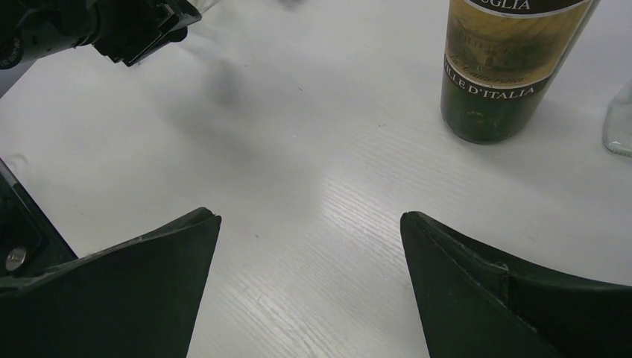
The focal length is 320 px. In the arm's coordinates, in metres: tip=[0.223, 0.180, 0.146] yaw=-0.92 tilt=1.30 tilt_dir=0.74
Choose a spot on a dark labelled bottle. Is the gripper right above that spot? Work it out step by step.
Dark labelled bottle: pixel (507, 67)
Where the gripper would land: (360, 264)
Gap right in the picture ≈ 0.110 m
Gap up in the picture ≈ 0.092 m
Picture right, in the arm's axes = (cos(yaw), sin(yaw)) = (cos(-0.92), sin(-0.92)) = (0.606, -0.796)
Picture up, in the arm's axes = (-sin(yaw), cos(yaw)) = (0.796, 0.606)
Move = gap right × picture right + gap up × picture up = 0.110 × (0.606, -0.796) + 0.092 × (0.796, 0.606) = (0.140, -0.032) m
Goal = tip + move = (0.223, 0.180) + (0.140, -0.032) = (0.363, 0.148) m
Length of the move = √(0.140² + (-0.032)²) = 0.144 m
Lined up (within 0.02 m)? 0.144 ≥ 0.02, so no
